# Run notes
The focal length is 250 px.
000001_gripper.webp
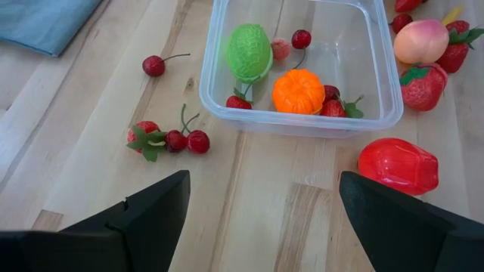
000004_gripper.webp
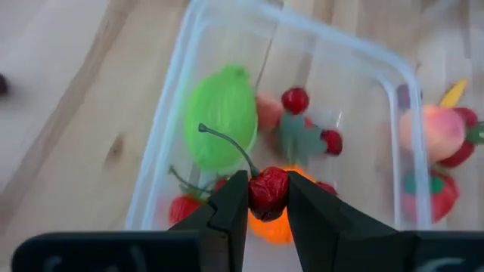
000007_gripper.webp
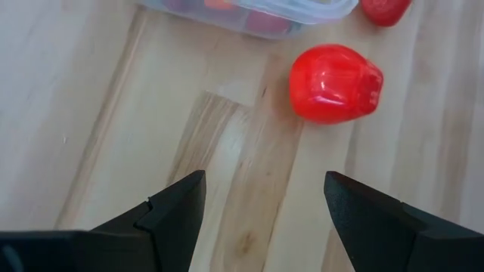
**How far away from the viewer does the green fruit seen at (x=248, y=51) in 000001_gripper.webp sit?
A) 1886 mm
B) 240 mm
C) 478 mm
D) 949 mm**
B) 240 mm

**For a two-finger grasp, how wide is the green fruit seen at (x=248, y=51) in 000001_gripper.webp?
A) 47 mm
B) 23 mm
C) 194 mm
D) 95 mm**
A) 47 mm

